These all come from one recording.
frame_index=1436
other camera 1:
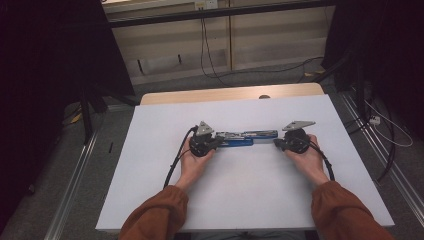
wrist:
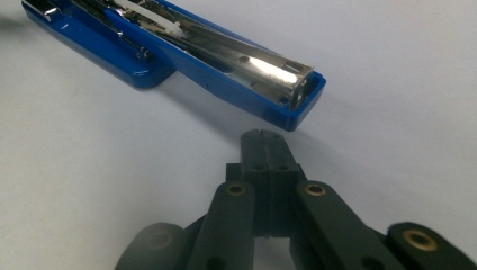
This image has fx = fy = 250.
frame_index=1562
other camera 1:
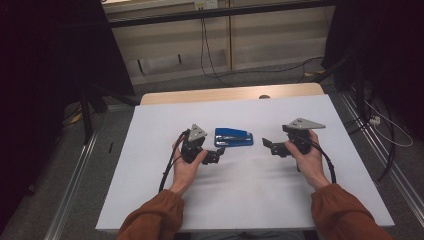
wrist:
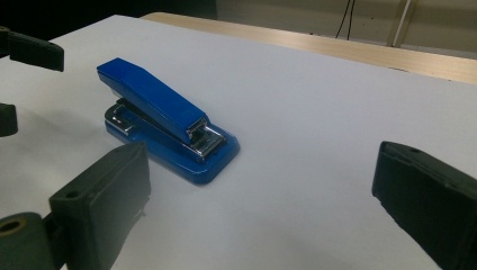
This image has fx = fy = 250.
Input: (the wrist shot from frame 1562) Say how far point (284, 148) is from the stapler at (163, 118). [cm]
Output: 9.5 centimeters.
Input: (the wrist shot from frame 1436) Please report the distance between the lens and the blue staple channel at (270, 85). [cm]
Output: 9.0 centimeters.
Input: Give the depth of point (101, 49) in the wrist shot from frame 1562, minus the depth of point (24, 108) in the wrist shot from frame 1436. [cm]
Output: 25.9 centimeters.
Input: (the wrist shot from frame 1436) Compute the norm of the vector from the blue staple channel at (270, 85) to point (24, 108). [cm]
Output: 13.6 centimeters.
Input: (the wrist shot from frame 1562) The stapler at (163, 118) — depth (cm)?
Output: 17.9 centimeters.
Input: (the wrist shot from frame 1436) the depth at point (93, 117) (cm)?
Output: 12.9 centimeters.
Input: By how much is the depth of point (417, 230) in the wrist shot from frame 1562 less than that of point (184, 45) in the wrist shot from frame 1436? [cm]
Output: 3.4 centimeters.
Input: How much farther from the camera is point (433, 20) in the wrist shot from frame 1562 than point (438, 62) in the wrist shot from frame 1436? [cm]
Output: 92.8 centimeters.
